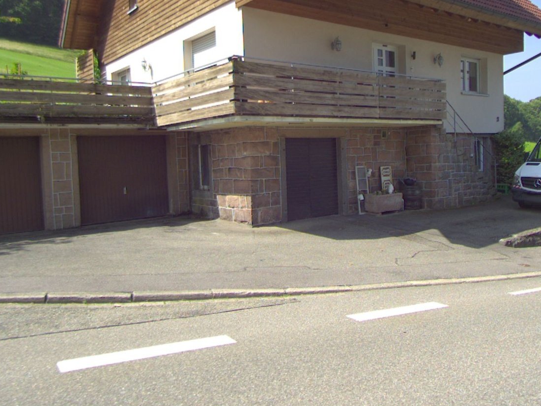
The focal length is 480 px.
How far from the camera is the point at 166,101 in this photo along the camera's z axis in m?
11.2

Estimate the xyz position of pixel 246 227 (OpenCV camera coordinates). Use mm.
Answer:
(-518, 511, 10607)

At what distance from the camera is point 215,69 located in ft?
31.0

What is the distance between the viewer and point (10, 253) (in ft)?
25.4

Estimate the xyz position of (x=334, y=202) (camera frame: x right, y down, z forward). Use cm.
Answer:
(175, -1, 1315)

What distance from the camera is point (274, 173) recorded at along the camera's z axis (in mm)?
11649

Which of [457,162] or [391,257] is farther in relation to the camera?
[457,162]

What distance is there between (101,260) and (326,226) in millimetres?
5250

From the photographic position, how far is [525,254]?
947 cm

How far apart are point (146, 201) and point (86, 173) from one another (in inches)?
69.2

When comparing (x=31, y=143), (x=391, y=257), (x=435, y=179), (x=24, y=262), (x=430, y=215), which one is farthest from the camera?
(x=435, y=179)

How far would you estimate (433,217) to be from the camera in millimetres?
12444

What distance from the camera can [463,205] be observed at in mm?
14333

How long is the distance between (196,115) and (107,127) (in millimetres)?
2958

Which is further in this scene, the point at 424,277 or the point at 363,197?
the point at 363,197

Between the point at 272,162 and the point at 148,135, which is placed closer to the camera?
the point at 272,162

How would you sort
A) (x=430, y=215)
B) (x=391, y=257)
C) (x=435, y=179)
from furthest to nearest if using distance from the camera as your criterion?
1. (x=435, y=179)
2. (x=430, y=215)
3. (x=391, y=257)

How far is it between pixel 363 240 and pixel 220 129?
174 inches

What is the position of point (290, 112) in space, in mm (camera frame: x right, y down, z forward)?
(427, -1858, 10256)

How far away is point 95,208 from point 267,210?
4377mm

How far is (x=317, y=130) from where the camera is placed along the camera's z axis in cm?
1241

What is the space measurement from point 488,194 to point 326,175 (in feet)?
21.9

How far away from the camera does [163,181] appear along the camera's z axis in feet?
43.4
